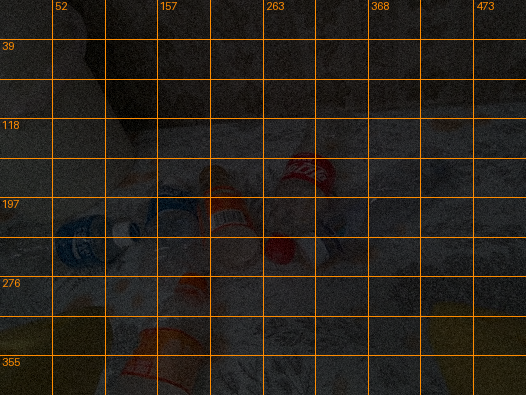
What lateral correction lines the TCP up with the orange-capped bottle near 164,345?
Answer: 8.2 centimeters left
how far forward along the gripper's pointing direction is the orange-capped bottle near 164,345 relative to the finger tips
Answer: roughly 11.4 centimeters
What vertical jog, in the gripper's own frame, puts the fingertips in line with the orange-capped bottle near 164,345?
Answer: 14.7 centimeters down
